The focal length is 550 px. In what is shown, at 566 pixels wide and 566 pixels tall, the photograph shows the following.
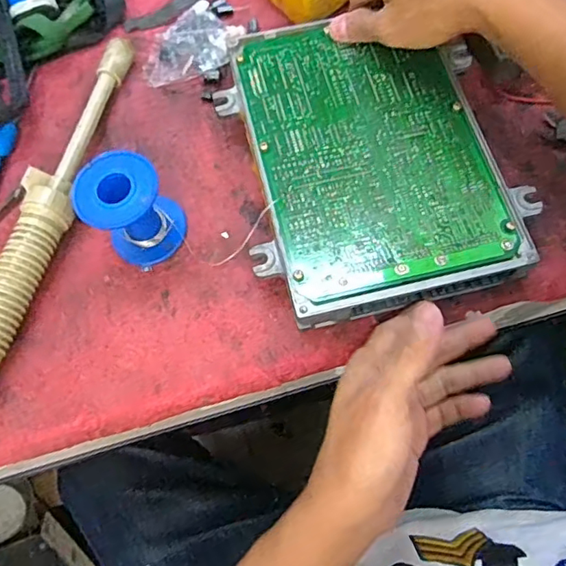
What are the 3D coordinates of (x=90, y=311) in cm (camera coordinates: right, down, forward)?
(-13.0, 2.0, 38.3)

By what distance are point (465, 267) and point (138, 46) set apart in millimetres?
322

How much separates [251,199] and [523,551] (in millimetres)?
310

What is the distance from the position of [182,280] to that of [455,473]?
366 millimetres

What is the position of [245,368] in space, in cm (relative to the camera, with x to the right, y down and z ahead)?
(-2.4, 5.6, 36.0)

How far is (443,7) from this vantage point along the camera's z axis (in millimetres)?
364

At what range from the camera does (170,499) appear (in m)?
0.580

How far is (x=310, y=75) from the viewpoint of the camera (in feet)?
1.407

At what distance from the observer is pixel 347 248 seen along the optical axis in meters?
0.361

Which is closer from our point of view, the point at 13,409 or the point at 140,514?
the point at 13,409

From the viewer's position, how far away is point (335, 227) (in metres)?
0.369

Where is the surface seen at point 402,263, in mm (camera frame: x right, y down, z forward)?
(78, -12, 353)

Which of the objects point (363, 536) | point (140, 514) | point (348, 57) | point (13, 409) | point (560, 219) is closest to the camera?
point (363, 536)

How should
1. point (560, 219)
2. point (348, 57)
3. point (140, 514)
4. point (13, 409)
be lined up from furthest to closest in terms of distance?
point (140, 514), point (348, 57), point (560, 219), point (13, 409)

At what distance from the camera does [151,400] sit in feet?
1.180

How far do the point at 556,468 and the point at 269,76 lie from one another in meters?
0.475

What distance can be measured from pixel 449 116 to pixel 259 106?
0.456 ft

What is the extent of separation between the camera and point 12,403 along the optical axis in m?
0.358

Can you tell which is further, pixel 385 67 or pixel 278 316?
pixel 385 67

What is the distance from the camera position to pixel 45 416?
0.353 meters

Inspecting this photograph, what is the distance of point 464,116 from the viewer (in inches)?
15.76

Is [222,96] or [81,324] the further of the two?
[222,96]

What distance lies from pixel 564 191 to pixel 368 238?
0.163 metres
